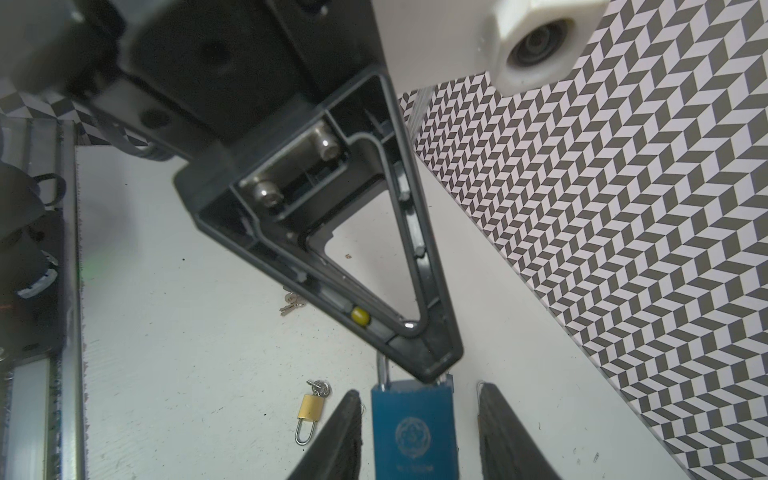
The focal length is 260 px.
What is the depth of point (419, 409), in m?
0.07
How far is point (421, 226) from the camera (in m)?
0.07
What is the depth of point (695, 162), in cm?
41.4
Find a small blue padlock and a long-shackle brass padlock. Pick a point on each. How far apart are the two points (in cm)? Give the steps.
Small blue padlock: pixel (412, 407), depth ≈ 7.4 cm
Long-shackle brass padlock: pixel (310, 409), depth ≈ 31.6 cm
Gap across the image ≈ 18.0 cm
Depth gap = 31.6 - 7.4 = 24.2 cm
Straight-line distance = sqrt(gap across the image^2 + depth gap^2) = sqrt(18.0^2 + 24.2^2) = 30.2 cm
